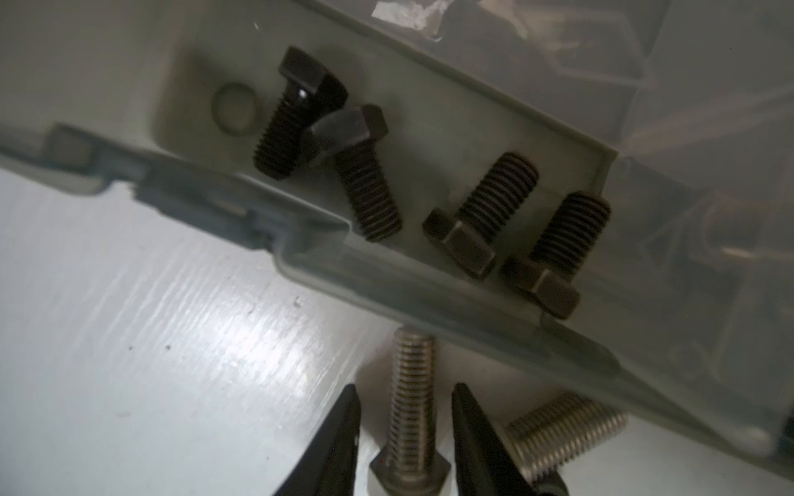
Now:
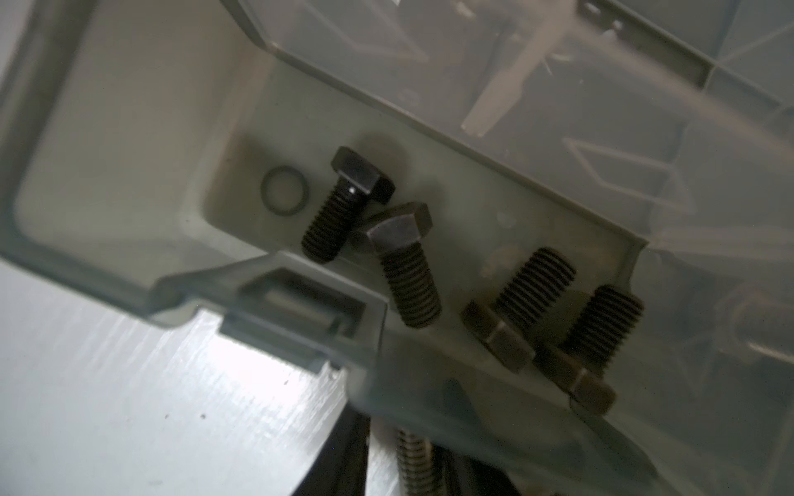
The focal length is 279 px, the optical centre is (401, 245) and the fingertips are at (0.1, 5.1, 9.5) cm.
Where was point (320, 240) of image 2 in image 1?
[272, 152]
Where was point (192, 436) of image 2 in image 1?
[158, 367]
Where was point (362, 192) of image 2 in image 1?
[310, 94]
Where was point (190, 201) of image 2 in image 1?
[138, 120]
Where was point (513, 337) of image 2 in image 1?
[471, 236]
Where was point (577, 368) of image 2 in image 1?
[540, 270]
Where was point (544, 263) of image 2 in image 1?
[508, 167]
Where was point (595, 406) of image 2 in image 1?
[558, 307]
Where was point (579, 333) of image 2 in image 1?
[546, 241]
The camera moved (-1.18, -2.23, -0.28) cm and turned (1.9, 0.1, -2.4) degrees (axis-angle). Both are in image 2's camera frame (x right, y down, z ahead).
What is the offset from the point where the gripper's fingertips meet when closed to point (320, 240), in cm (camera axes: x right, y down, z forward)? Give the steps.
Same point in image 1: (272, 152)
Lens distortion: small
Corrected for the turn = (272, 152) rotated by (-1.9, -0.1, 2.4) degrees = (277, 157)
Disparity in y = 157 − 240 = -83 px
Pixels from centre = 157 − 245 = -88 px
Depth = (focal length × move down − pixels from centre × move ahead) / disparity = (279 × (-2.23) − (-88) × (-0.28)) / (-83) = (-622.17 − 24.64) / (-83) = -646.81 / (-83) = 7.8 cm
Right of the camera = (x − centre x) × depth / focal length = (320 − 401) × 7.8 / 279 = -2.3 cm
Down from the camera = (y − centre y) × depth / focal length = (240 − 245) × 7.8 / 279 = -0.1 cm
Offset = (right, down, depth) − fingertips = (-2.3, -0.1, 7.8) − (0.1, 5.1, 9.5) = (-2.4, -5.2, -1.7) cm
Is that point where the fingertips would close? no
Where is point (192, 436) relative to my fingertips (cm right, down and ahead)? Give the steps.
Same point in image 1: (158, 367)
Lens distortion: small
Corrected for the turn = (158, 367) rotated by (-1.9, -0.1, 2.4) degrees = (148, 368)
Disparity in y = 368 − 436 = -68 px
Pixels from centre = 368 − 245 = 123 px
Depth = (focal length × move down − pixels from centre × move ahead) / disparity = (279 × (-2.23) − 123 × (-0.28)) / (-68) = (-622.17 − (-34.44)) / (-68) = -587.73 / (-68) = 8.6 cm
Right of the camera ≈ -6.5 cm
Down from the camera ≈ 5.6 cm
Offset = (right, down, depth) − fingertips = (-6.5, 5.6, 8.6) − (0.1, 5.1, 9.5) = (-6.6, 0.5, -0.9) cm
Is that point where the fingertips would close? no
